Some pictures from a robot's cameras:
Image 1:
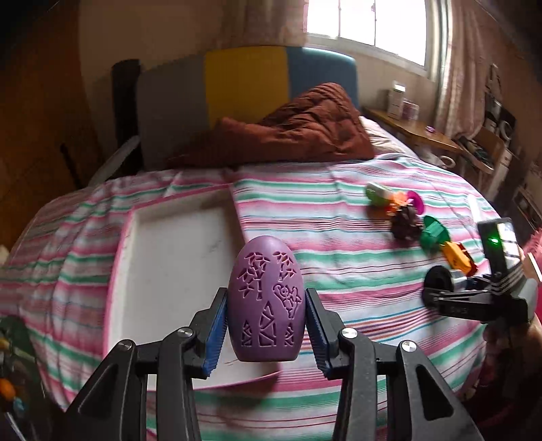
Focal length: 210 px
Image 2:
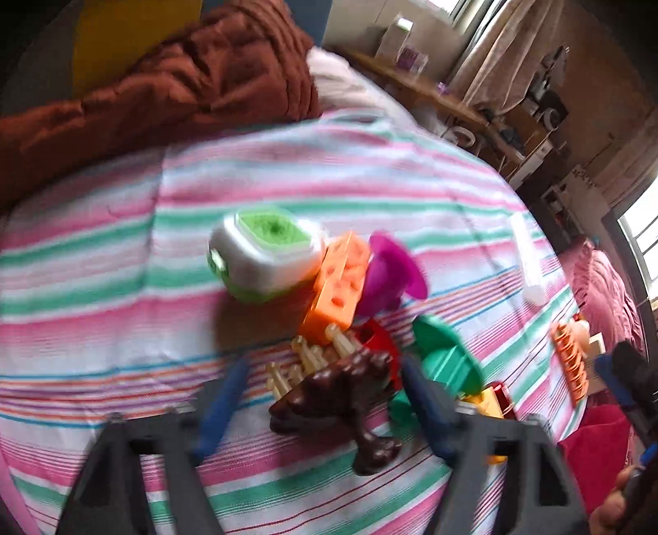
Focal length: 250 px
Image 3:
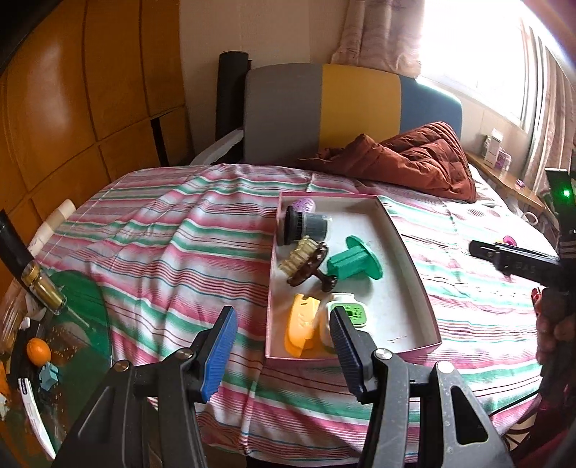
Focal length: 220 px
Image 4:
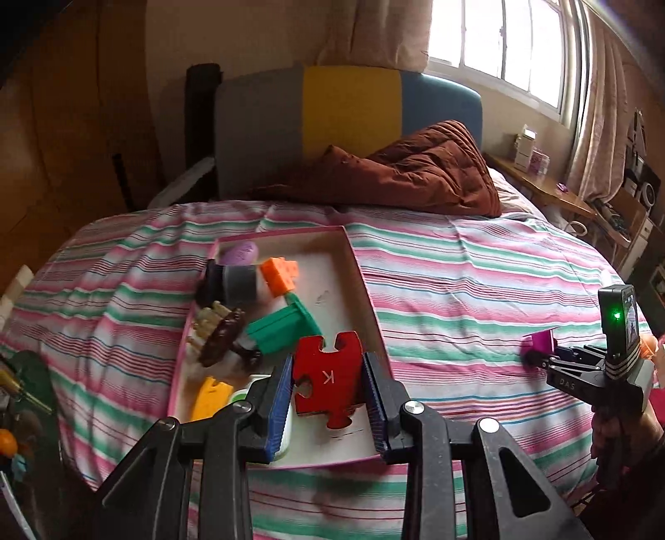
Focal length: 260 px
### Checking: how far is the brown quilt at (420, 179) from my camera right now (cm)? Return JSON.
{"estimate_cm": 44}

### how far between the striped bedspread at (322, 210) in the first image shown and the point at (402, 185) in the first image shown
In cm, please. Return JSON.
{"estimate_cm": 26}

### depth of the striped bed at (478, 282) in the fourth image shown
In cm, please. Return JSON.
{"estimate_cm": 33}

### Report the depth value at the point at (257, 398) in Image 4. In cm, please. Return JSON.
{"estimate_cm": 8}

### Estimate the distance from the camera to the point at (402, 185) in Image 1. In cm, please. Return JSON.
{"estimate_cm": 43}

